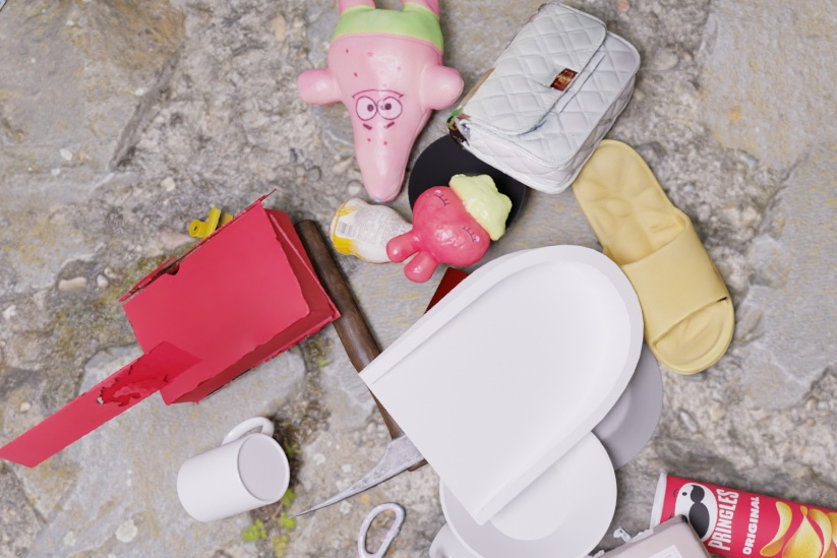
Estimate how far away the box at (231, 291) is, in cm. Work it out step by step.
Opposite edges: (143, 350), (308, 255)
Real size ≈ 22.4 cm
Apparent size = √((308 - 143)² + (350 - 255)²) = 190 px
Focal length ≈ 930 px
Depth = focal length · real size / apparent size = 930 · 22.4 / 190 = 109.6 cm
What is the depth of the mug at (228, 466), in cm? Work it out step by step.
Opposite edges: (177, 494), (285, 452)
Real size ≈ 12.2 cm
Apparent size = √((285 - 177)² + (494 - 452)²) = 116 px
Depth = focal length · real size / apparent size = 930 · 12.2 / 116 = 97.8 cm
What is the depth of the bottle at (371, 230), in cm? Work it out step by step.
Opposite edges: (339, 207), (411, 229)
Real size ≈ 8.0 cm
Apparent size = √((411 - 339)² + (229 - 207)²) = 75 px
Depth = focal length · real size / apparent size = 930 · 8.0 / 75 = 99.2 cm
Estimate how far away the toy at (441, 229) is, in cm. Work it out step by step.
Opposite edges: (494, 181), (404, 272)
Real size ≈ 13.0 cm
Apparent size = √((494 - 404)² + (272 - 181)²) = 128 px
Depth = focal length · real size / apparent size = 930 · 13.0 / 128 = 94.5 cm
